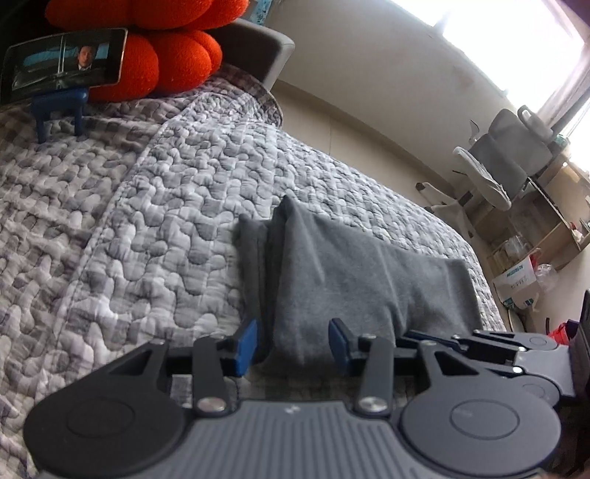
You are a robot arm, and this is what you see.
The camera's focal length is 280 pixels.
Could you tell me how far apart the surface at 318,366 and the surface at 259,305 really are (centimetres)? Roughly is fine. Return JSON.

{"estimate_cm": 6}

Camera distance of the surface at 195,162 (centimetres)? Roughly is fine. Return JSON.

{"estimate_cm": 26}

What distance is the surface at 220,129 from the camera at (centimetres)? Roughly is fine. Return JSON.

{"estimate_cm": 30}

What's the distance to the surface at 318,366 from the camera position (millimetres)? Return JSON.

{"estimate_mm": 172}

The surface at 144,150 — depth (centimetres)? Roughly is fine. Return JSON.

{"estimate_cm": 24}

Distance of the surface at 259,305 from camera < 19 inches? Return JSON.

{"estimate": true}

